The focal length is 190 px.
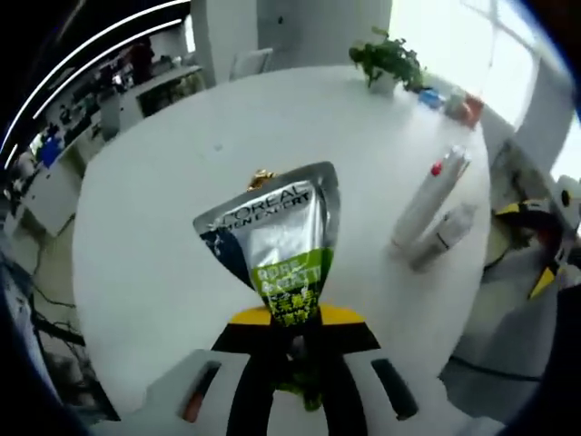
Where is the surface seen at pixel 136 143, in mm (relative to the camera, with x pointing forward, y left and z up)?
(466, 552, 259)

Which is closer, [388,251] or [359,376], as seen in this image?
[359,376]

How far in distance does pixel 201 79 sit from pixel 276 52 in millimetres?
1332

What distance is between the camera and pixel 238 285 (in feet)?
0.761

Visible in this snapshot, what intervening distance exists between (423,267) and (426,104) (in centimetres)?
102.1

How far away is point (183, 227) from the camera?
281mm

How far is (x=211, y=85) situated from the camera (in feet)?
6.830

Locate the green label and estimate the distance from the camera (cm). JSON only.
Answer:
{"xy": [292, 274], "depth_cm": 9.3}

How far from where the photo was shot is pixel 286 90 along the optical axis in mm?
642

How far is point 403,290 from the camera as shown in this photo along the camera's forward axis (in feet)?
0.744

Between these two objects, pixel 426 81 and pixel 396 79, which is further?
pixel 426 81

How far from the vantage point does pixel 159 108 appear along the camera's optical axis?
2151mm

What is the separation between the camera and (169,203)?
1.016 ft

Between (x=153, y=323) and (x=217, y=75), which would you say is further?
(x=217, y=75)

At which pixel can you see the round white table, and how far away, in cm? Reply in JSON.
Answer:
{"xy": [154, 227], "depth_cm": 27.8}

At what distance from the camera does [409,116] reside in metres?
0.580

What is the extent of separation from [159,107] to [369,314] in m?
3.524

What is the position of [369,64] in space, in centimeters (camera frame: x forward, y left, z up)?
(62.7, -34.4, 70.3)

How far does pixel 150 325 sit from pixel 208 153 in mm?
364
